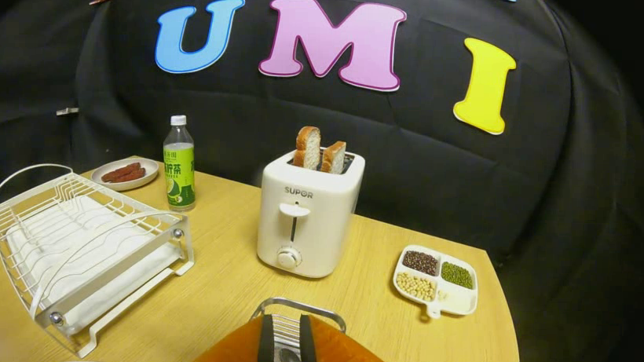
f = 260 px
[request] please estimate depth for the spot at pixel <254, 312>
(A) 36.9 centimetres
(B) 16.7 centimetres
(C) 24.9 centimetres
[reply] C
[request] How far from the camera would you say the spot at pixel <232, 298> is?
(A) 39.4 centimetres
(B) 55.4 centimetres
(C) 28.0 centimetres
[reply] C
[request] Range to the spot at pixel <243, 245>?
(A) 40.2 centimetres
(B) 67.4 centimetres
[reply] A
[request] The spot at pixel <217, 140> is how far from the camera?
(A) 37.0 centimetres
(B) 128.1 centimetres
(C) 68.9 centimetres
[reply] C
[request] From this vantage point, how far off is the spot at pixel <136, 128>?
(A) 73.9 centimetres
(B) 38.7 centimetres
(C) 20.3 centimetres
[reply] A
